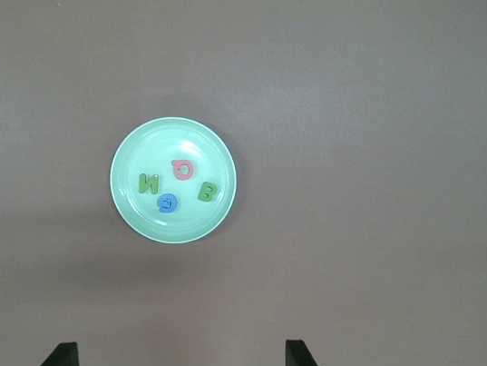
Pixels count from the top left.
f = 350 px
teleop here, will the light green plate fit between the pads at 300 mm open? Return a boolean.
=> true
